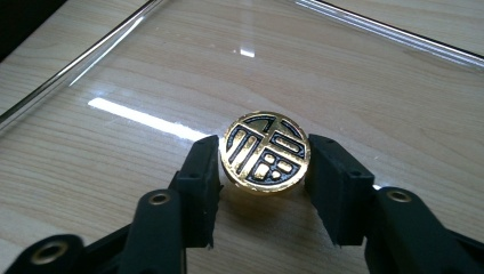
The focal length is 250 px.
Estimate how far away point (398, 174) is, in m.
0.12
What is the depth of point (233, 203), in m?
0.11
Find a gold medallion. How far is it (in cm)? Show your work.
Location: (264, 145)
Edge pixels: (220, 153), (309, 153)
Span in the image = 309 − 220 = 89 px
Real span ≈ 3.0 cm
Depth = focal length × real span / span in the image = 250 × 3.0 / 89 = 8.4 cm
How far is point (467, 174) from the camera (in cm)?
11.7
